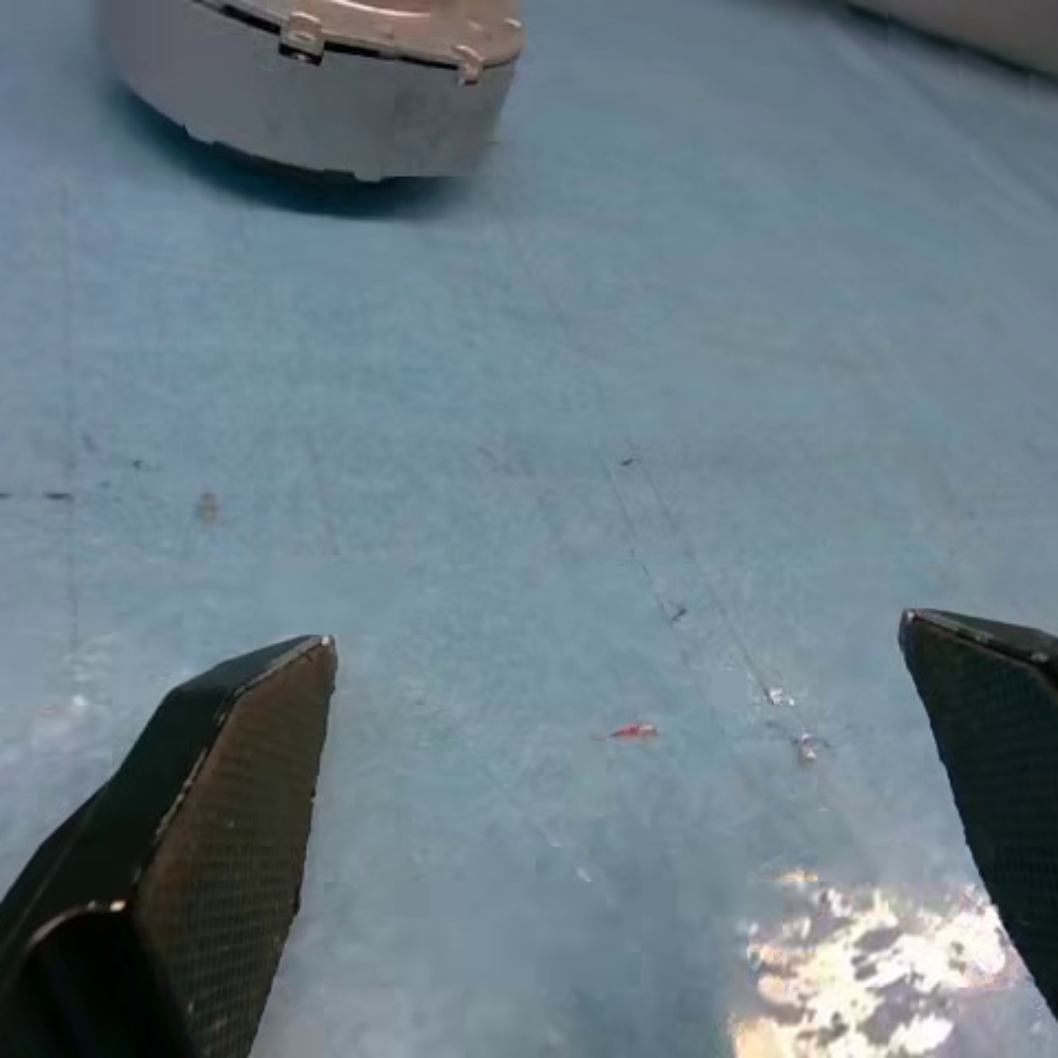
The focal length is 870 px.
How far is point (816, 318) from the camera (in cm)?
25.9
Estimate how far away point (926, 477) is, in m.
0.222
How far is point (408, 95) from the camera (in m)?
0.188
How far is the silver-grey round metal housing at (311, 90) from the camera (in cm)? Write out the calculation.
Physical size ≈ 8.4 cm
Edge pixels: (133, 90), (508, 90)
Apparent size = 508 - 133 = 375 px
Distance = focal length * physical size / apparent size = 870 * 8.4 / 375 = 19.5 cm
